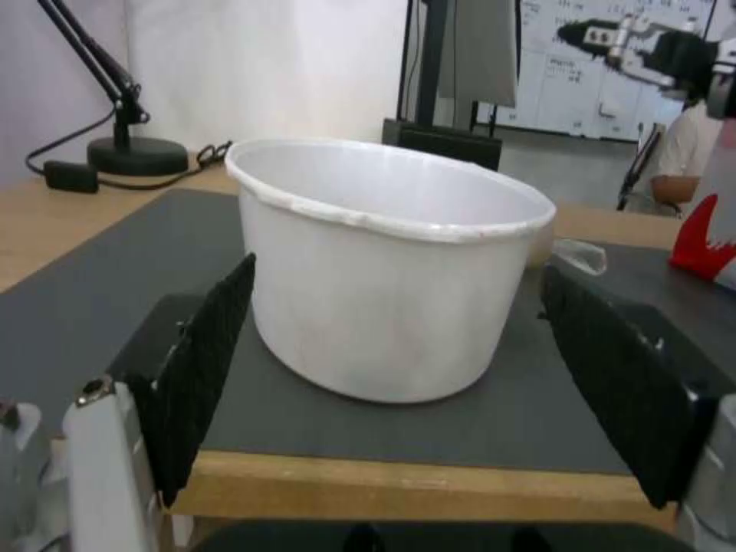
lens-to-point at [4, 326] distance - 9.2 in
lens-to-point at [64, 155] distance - 28.9 in
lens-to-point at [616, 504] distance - 7.9 in
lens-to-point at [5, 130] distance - 28.6 in
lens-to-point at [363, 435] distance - 8.4 in
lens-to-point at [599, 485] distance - 8.0 in
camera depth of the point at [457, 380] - 9.5 in
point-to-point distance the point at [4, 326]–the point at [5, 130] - 28.7 in
